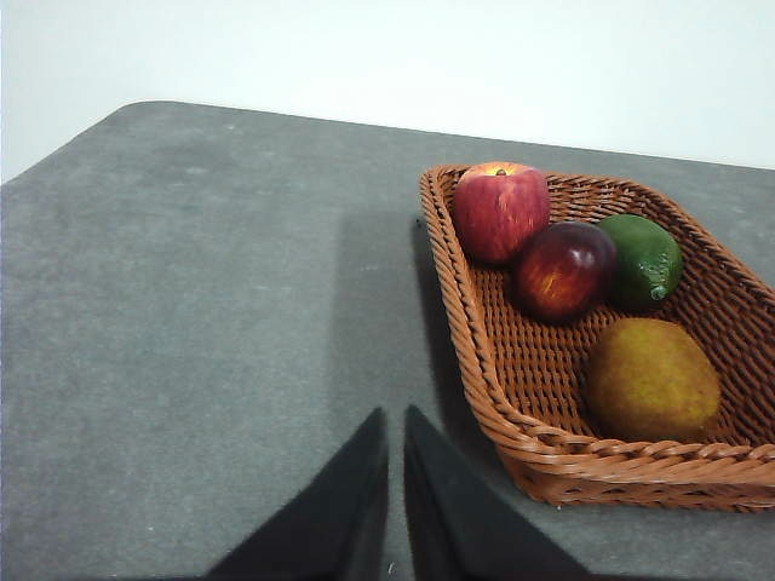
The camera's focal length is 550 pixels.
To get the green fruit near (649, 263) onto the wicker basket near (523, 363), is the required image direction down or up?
Down
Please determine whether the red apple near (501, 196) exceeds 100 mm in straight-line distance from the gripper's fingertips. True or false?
True
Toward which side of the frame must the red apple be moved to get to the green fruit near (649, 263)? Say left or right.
Right
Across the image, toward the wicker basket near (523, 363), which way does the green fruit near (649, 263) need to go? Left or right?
Left
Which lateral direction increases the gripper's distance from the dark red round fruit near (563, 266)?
Left
